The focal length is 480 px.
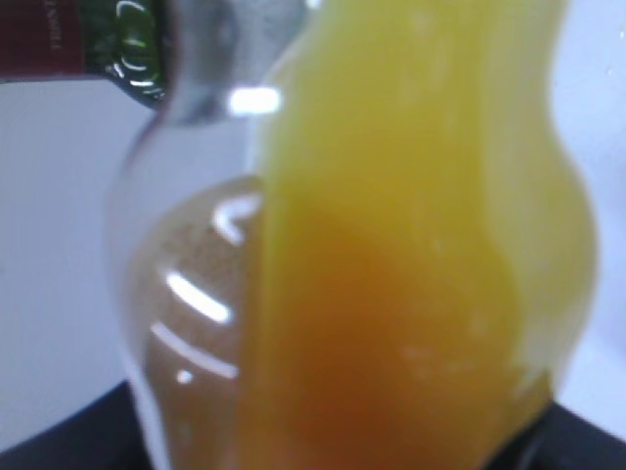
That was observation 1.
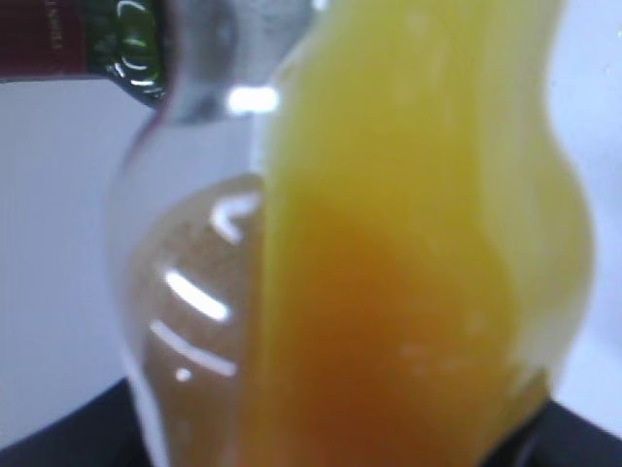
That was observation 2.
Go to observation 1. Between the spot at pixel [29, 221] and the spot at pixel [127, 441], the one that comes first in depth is the spot at pixel [127, 441].
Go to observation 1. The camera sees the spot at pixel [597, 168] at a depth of 15.4 cm.
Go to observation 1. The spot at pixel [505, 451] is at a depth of 7.0 cm.
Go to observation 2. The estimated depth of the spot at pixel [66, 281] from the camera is 33.9 cm.
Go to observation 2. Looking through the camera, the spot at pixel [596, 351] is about 16.1 cm away.
